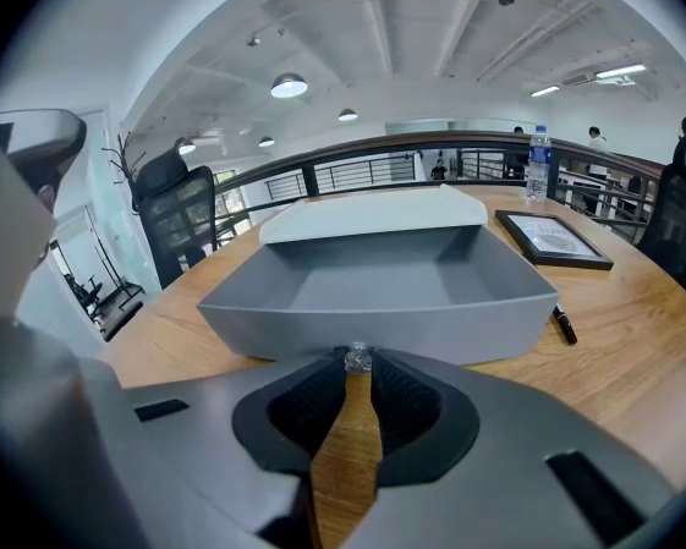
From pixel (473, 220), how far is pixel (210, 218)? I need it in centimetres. ~74.9 centimetres
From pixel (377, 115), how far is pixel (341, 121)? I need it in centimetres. ~115.1 centimetres
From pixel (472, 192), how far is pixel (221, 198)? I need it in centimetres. ~733.6 centimetres
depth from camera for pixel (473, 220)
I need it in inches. ~6.5 inches
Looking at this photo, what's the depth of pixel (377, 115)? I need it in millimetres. ~4397 millimetres
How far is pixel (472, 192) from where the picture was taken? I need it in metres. ~0.502 metres
